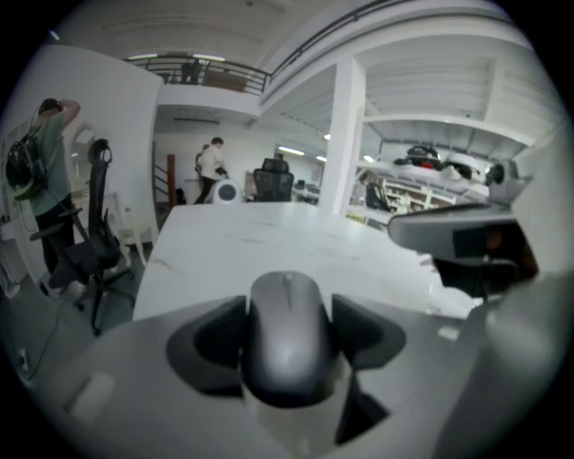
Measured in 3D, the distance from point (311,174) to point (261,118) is 3835 mm.
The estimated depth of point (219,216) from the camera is 417 mm.
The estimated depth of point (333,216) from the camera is 615 mm.
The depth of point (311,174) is 6033 mm.
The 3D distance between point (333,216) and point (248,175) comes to 4054 mm.
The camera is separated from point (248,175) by 3995 mm.
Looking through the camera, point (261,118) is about 2610 mm away.
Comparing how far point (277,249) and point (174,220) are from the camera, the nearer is point (277,249).
